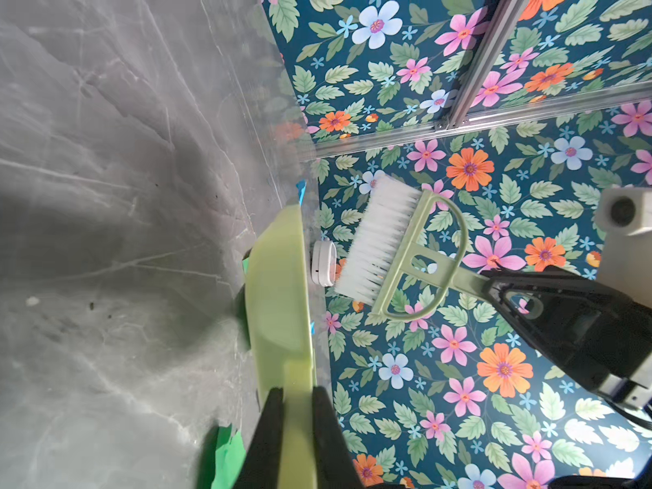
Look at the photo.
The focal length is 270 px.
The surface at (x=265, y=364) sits 110 millimetres from the camera.
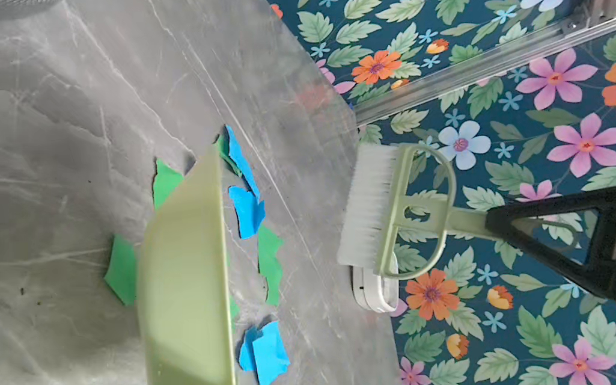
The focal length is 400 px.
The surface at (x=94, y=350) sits 190 millimetres from the camera.
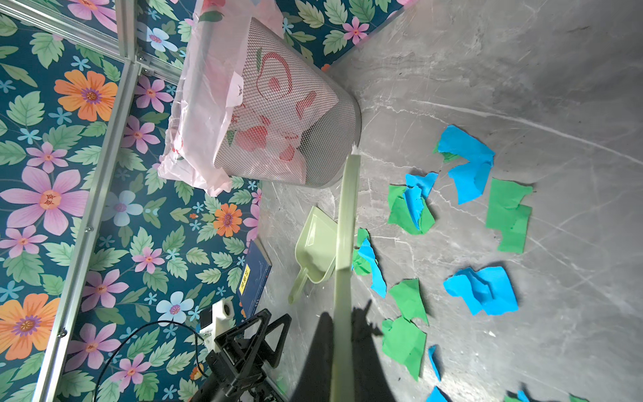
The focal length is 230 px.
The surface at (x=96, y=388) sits 541 millimetres from the camera.
